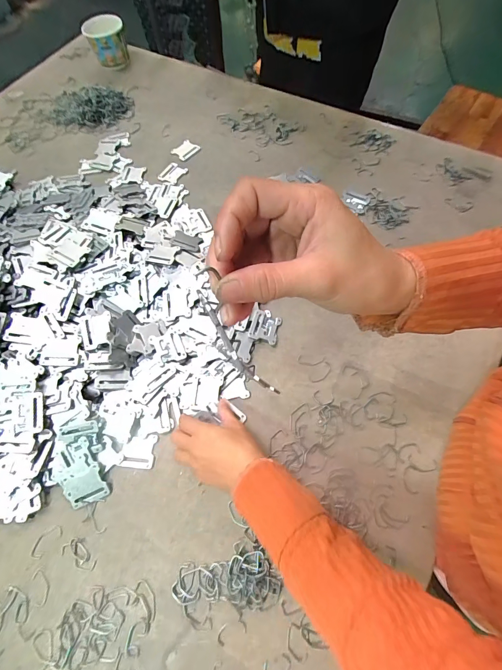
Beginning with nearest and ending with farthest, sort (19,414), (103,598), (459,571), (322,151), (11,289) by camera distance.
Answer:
(459,571)
(103,598)
(19,414)
(11,289)
(322,151)

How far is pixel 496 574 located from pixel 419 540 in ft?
0.521

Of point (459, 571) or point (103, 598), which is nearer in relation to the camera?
point (459, 571)

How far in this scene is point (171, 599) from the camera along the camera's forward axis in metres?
0.386

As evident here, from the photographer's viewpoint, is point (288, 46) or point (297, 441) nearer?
point (297, 441)

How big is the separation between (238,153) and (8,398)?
60.3cm

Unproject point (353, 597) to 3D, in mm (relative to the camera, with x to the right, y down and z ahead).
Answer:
(73, 187, 239)

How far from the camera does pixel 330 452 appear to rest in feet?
1.444

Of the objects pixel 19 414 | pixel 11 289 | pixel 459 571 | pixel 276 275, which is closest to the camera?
pixel 276 275

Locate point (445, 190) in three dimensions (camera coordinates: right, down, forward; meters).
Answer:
(0.370, -0.275, 0.629)

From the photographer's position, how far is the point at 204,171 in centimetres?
66.7

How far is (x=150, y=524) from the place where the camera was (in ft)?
1.384

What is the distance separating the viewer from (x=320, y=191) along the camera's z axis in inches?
6.83

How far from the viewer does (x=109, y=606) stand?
0.389 m

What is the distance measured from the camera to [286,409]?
0.470 metres

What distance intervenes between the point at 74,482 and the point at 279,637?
11.94 inches

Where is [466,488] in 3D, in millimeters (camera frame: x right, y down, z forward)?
(219, 155, 338)

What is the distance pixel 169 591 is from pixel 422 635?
287 millimetres

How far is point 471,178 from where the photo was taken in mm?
634

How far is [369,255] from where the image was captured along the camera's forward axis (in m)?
0.179

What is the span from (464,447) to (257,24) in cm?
92.2

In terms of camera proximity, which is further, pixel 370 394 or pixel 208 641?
pixel 370 394

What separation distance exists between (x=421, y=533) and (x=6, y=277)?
0.669 m
